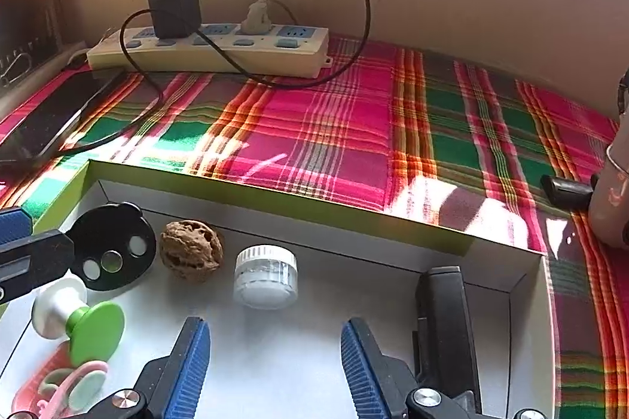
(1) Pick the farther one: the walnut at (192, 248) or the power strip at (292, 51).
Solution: power strip
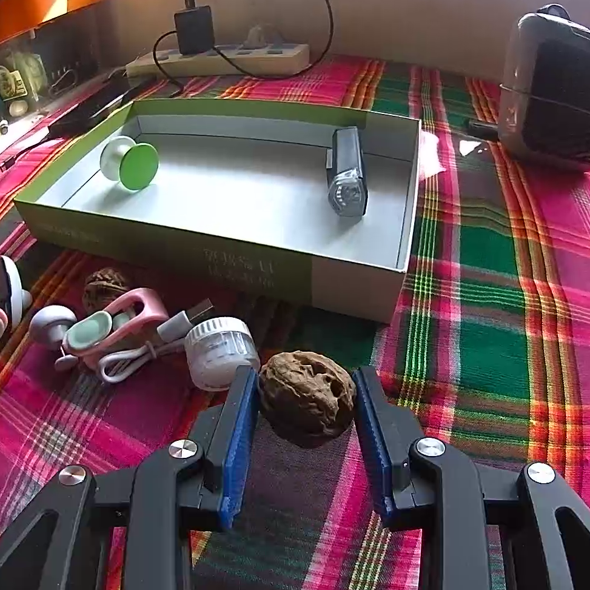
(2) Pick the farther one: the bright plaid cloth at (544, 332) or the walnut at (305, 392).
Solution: bright plaid cloth
